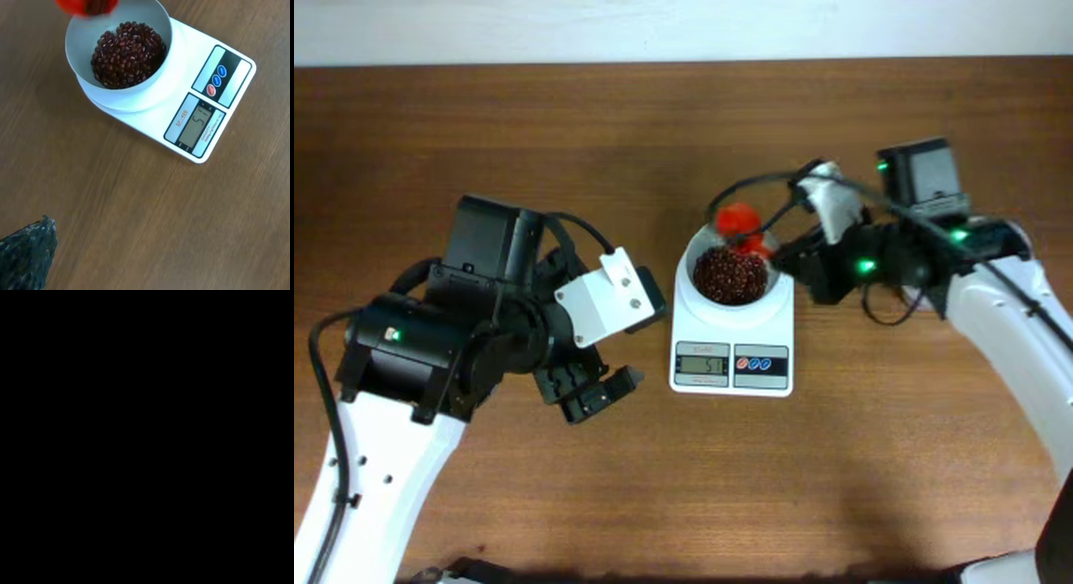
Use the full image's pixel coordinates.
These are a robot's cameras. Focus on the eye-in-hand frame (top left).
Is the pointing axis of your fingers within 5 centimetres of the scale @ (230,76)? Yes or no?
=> No
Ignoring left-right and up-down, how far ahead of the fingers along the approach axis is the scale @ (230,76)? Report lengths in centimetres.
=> 27.3 centimetres
